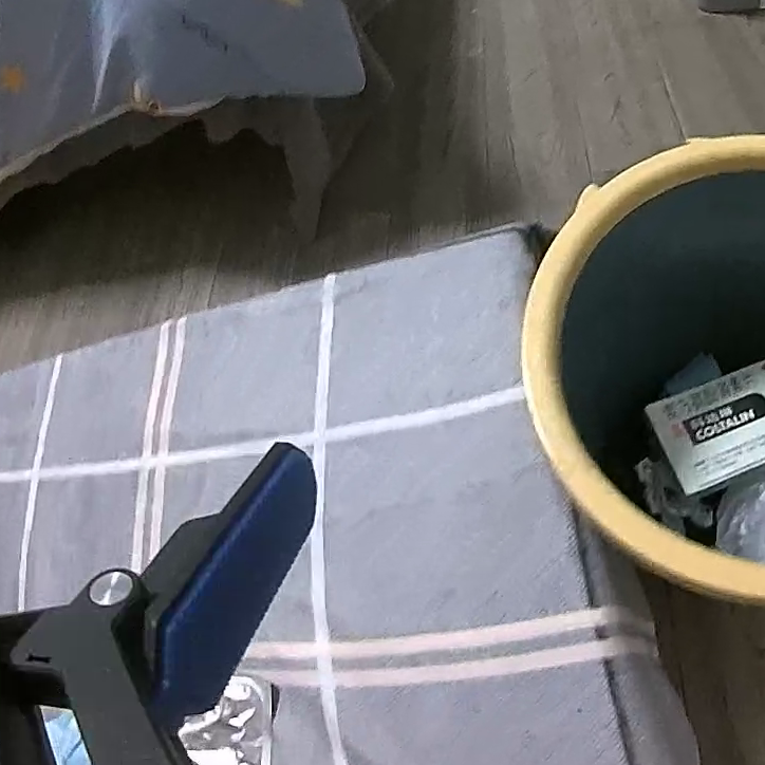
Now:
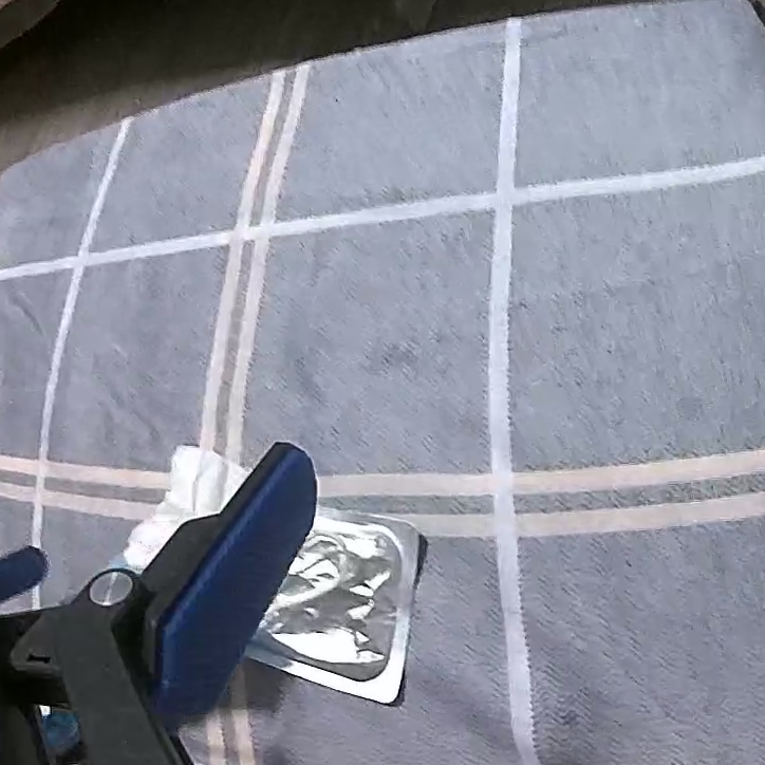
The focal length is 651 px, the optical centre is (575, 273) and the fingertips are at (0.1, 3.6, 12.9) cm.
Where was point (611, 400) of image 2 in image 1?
[391, 591]
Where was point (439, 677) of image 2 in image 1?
out of view
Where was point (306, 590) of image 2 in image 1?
[200, 721]
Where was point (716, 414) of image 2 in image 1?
[467, 599]
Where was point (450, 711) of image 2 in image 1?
out of view
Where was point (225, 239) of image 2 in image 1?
[135, 465]
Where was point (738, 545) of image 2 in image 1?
[488, 695]
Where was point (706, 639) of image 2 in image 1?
[468, 761]
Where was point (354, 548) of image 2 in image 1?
[229, 693]
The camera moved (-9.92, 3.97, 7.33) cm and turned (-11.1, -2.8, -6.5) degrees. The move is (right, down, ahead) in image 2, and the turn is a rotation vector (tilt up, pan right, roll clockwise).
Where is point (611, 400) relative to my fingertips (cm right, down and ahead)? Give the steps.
Same point in image 1: (391, 591)
Lens distortion: too large to triangulate
Depth ≈ 22.9 cm
Right of the camera = (x - centre x) · depth / focal length = (611 - 575) · 22.9 / 651 = 1.3 cm
Down from the camera = (y - centre y) · depth / focal length = (400 - 273) · 22.9 / 651 = 4.5 cm
Offset = (right, down, depth) - fingertips = (1.3, 4.5, 22.9) - (0.1, 3.6, 12.9) = (1.2, 0.9, 10.0) cm
Would the fingertips close on that exact spot? no
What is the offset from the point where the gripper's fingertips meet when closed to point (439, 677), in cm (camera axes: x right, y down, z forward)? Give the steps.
Same point in image 1: out of view, so can't triangulate
Depth ≈ 19.0 cm
Right of the camera ≈ -4.7 cm
Down from the camera ≈ 14.0 cm
Offset = (right, down, depth) - fingertips = (-4.7, 14.0, 19.0) - (0.1, 3.6, 12.9) = (-4.8, 10.4, 6.1) cm
Would the fingertips close on that exact spot? no
